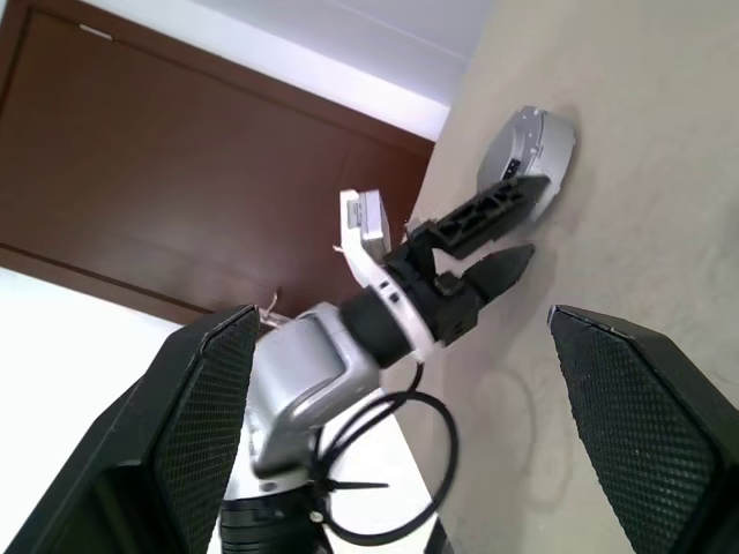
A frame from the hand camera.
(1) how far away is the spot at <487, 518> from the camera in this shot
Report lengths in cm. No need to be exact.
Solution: 26
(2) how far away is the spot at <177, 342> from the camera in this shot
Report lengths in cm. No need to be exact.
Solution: 8
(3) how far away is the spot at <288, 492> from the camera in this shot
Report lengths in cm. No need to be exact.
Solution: 27
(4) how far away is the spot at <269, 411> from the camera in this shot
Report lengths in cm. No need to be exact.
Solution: 23
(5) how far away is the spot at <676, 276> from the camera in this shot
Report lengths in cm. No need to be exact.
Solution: 18
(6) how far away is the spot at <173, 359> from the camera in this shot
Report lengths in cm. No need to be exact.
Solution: 7
